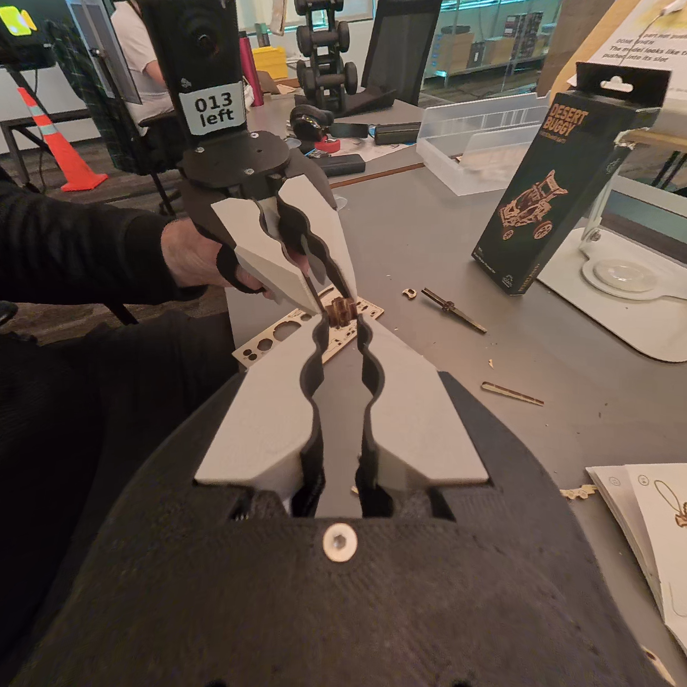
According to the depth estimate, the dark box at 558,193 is 11.4 inches from the camera.
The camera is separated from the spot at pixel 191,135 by 7.8 inches.
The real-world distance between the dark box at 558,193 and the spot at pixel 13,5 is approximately 151.3 inches.
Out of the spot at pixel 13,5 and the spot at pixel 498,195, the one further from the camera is the spot at pixel 13,5.
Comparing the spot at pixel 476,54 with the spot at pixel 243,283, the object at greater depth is the spot at pixel 476,54.
